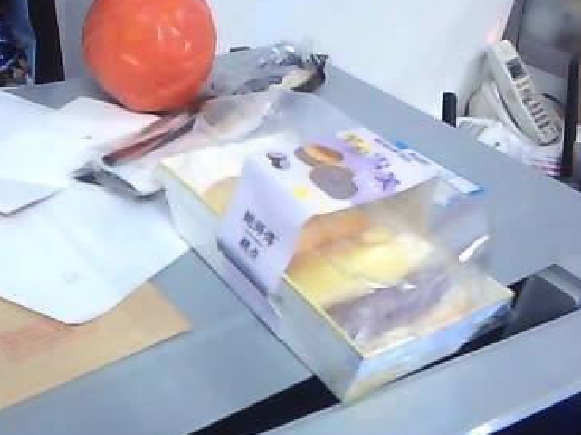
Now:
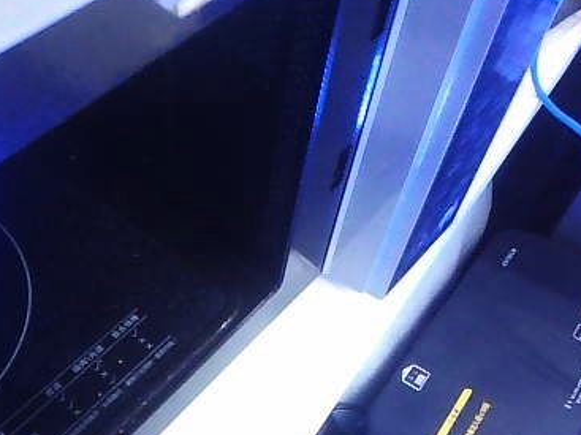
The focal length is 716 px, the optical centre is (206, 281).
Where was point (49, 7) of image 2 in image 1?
[279, 386]
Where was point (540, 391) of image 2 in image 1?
out of view
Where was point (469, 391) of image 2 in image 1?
out of view
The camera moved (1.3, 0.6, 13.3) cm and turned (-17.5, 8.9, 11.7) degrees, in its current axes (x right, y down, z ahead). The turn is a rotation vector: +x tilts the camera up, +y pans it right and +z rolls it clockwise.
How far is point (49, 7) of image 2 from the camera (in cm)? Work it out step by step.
Match in image 1: (279, 386)
Lens distortion: small
Corrected for the turn = (279, 386) rotated by (17.5, -8.9, -11.7) degrees = (165, 161)
Shift in y = 161 − 7 = 154 px
Pixels from centre = 161 − 281 = -120 px
Depth = (focal length × move down − pixels from centre × move ahead) / shift = (716 × 0.6 − (-120) × 13.3) / 154 = (429.6 − (-1596)) / 154 = 2025.6 / 154 = 13.2 cm
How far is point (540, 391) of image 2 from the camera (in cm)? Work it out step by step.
Match in image 1: out of view, so can't triangulate
Depth ≈ 66.9 cm
